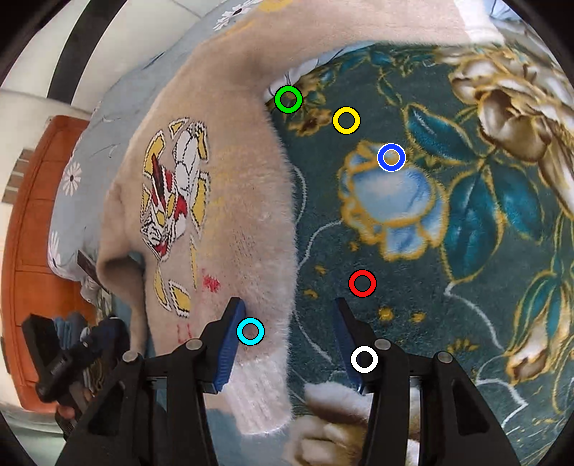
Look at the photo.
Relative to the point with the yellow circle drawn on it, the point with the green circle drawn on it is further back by 3.9 centimetres.
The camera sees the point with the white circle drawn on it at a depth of 7.1 centimetres.
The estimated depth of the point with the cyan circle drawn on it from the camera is 12.7 centimetres.
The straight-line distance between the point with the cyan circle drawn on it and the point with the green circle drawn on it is 21.4 centimetres.
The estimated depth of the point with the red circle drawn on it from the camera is 13.0 centimetres.
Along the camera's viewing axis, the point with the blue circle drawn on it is 12.8 centimetres out.
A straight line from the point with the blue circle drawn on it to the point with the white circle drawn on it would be 12.5 centimetres long.
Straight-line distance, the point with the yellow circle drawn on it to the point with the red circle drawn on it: 12.6 centimetres.
